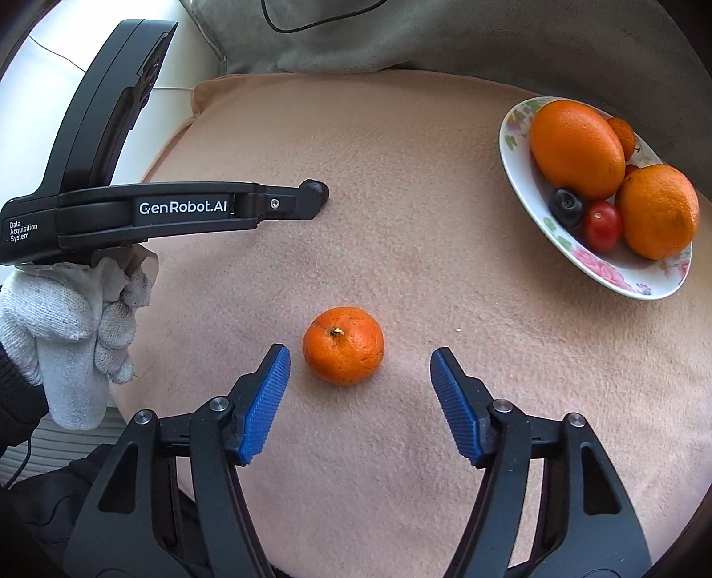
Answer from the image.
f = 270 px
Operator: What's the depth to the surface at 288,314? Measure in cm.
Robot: 17.0 cm or so.
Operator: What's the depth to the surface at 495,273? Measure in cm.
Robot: 14.7 cm or so.
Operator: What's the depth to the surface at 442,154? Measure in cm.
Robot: 18.5 cm or so.
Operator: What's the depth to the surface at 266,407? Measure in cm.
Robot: 8.3 cm or so.
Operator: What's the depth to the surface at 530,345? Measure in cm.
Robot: 12.6 cm or so.
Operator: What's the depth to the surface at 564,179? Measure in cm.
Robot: 12.3 cm or so.
